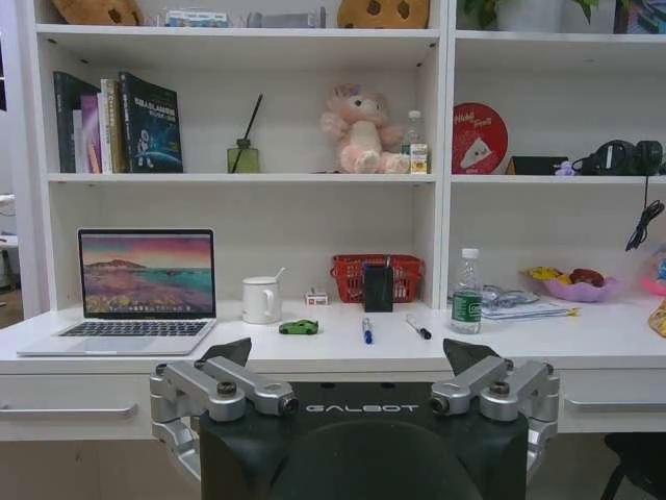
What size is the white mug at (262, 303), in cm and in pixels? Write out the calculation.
Real span ~ 10.2 cm
Edges: (262, 277), (262, 323)
Span in the image = 323 - 277 = 46 px
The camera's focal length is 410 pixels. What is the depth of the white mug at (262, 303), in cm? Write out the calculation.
Depth = focal length * real span / span in the image = 410 * 10.2 / 46 = 90.9 cm
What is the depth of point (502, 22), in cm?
104.3
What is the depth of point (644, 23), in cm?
105.2
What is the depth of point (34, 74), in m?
0.910
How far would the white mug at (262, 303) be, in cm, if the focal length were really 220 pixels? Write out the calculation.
Depth = focal length * real span / span in the image = 220 * 10.2 / 46 = 48.8 cm
